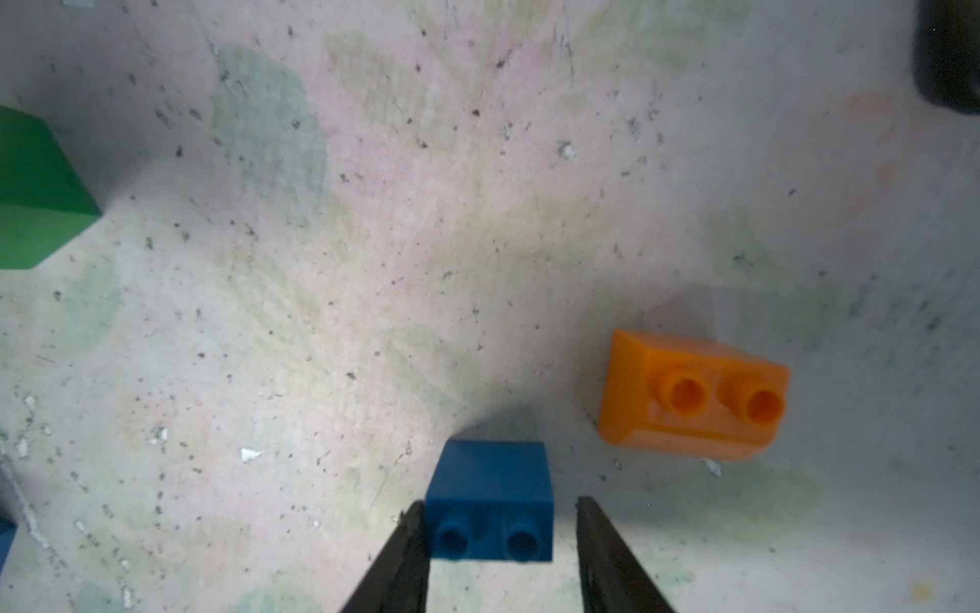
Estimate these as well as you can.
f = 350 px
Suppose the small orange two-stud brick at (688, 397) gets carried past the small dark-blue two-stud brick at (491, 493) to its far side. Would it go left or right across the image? left
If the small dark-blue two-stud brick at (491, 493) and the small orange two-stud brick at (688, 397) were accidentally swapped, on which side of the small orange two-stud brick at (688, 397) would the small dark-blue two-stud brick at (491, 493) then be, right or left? right
